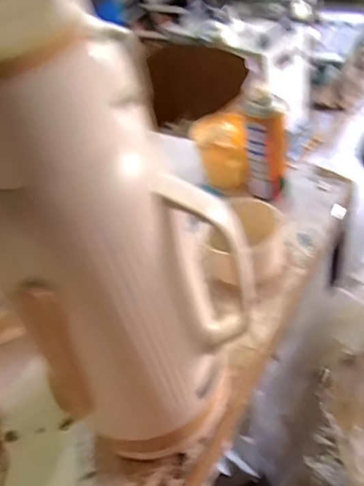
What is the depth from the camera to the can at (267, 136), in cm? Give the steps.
Edge pixels: (265, 86), (264, 200)
Actual span across the line of sight ≈ 17.5 cm
Span in the image = sqrt((265 - 264)^2 + (200 - 86)^2) = 114 px
Focal length ≈ 480 px
Distance from the camera = focal length * actual span / span in the image = 480 * 17.5 / 114 = 73.7 cm
